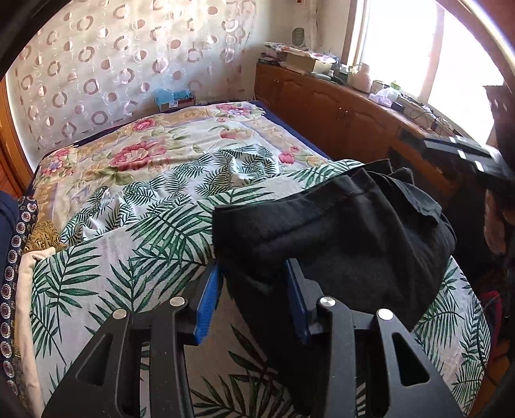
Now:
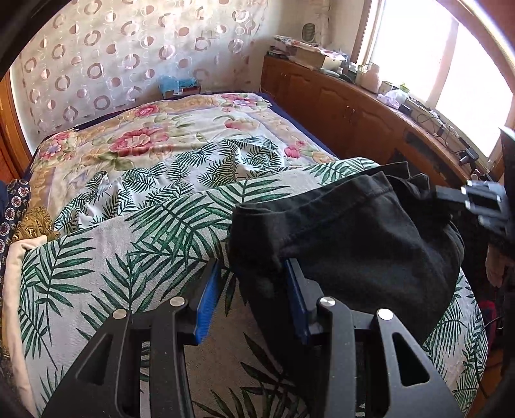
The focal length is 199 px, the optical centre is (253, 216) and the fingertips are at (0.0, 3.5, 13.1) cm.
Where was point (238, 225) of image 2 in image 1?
[218, 228]
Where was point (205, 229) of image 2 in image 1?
[197, 235]
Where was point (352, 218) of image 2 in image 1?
[335, 217]
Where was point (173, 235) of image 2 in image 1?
[169, 242]
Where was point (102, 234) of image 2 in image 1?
[106, 243]
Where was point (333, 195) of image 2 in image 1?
[315, 197]
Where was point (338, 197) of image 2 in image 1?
[319, 198]
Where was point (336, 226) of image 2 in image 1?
[321, 225]
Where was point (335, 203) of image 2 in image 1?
[317, 204]
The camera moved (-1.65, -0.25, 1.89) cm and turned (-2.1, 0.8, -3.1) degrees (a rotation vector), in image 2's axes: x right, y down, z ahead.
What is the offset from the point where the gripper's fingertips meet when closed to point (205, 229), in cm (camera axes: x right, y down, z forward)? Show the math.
In image 1: (197, 235)
Lens distortion: too large to triangulate
Depth by eye ≈ 16.2 cm
Right of the camera = (x - centre x) * depth / focal length = (205 - 253) * 16.2 / 199 = -3.9 cm
Down from the camera = (y - centre y) * depth / focal length = (229 - 216) * 16.2 / 199 = 1.1 cm
From the fingertips = (right, down, depth) - fingertips = (-3.9, 1.1, 16.2) - (0.0, 3.5, 13.1) = (-3.9, -2.4, 3.1) cm
Between the fingers? no
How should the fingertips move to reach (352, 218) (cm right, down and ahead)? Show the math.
In image 1: (335, 217)
Lens distortion: too large to triangulate
Depth by eye ≈ 13.7 cm
Right of the camera ≈ 7.5 cm
Down from the camera ≈ 0.2 cm
From the fingertips = (right, down, depth) - fingertips = (7.5, 0.2, 13.7) - (0.0, 3.5, 13.1) = (7.5, -3.3, 0.6) cm
Between the fingers? no
